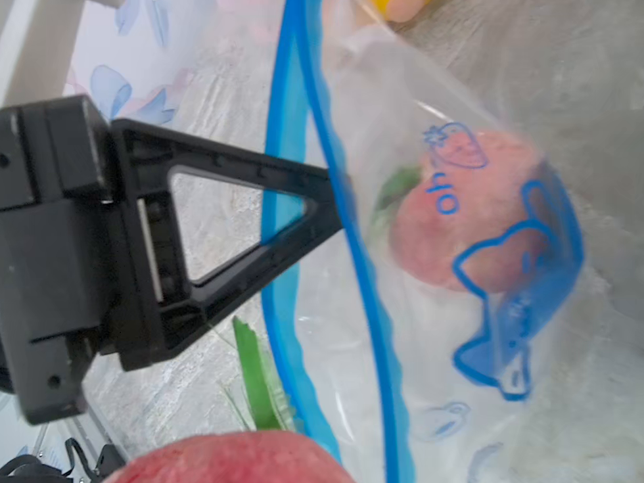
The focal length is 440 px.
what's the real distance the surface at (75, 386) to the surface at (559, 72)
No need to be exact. 307 mm
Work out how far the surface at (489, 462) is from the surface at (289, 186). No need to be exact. 190 mm
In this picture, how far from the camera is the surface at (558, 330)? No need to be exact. 254 mm
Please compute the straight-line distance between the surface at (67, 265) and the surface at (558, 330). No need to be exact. 243 mm
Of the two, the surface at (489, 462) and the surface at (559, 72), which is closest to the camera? the surface at (489, 462)
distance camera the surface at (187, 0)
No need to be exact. 672 mm
